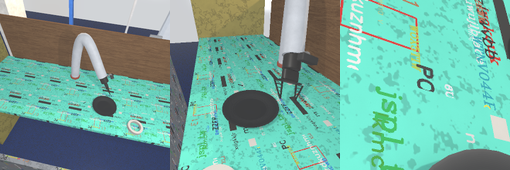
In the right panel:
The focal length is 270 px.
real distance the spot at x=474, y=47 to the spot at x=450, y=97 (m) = 0.082
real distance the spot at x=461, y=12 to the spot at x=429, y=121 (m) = 0.158
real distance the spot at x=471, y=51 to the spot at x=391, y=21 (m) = 0.093
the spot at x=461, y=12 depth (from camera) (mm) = 333
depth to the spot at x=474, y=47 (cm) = 31.2
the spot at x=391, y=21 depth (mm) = 258
